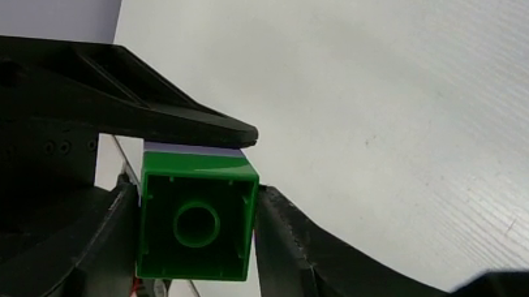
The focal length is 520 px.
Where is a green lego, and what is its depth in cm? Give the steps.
Location: (197, 189)
Endpoints: (194, 278), (202, 148)
Size in pixels = sqrt((202 - 194)**2 + (278 - 148)**2) = 130 px
Actual size ~ 3.8 cm
Distance = focal length * actual size / size in pixels = 520 * 3.8 / 130 = 15.2 cm
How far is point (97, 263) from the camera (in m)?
0.090
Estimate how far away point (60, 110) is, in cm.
16.0
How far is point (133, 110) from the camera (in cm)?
16.2
